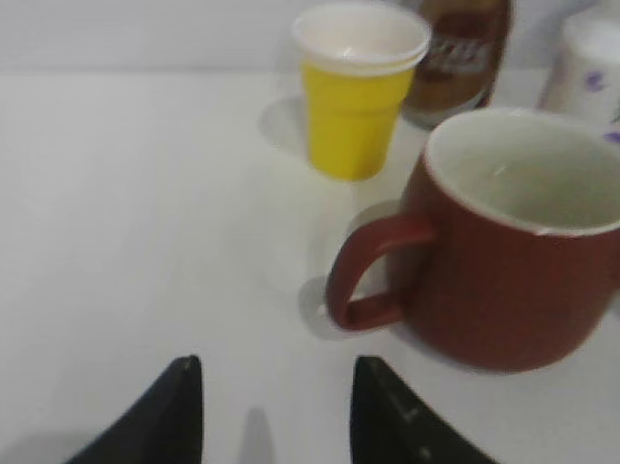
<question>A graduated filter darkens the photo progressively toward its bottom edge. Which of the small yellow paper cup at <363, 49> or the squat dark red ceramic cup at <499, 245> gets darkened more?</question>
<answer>the squat dark red ceramic cup</answer>
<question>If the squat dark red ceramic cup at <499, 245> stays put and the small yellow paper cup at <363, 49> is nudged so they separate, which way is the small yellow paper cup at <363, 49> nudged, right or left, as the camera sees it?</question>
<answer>left</answer>
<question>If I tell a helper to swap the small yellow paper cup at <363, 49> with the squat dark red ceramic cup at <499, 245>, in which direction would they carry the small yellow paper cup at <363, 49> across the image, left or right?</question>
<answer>right</answer>
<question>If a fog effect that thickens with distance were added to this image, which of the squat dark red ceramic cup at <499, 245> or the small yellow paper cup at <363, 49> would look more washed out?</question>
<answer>the small yellow paper cup</answer>
